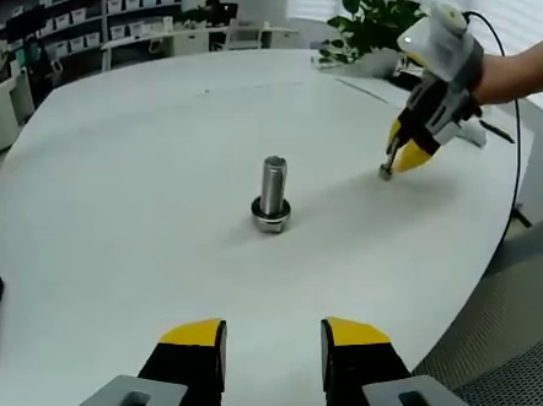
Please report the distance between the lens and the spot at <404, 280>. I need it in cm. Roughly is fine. 21 centimeters
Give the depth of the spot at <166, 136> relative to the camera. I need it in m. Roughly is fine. 0.37 meters
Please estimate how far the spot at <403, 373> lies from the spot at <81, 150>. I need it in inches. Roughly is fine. 18 inches
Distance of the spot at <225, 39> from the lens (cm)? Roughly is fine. 253 centimeters
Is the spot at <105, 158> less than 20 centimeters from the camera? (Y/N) N
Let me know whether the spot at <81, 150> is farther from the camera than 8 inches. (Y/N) Y
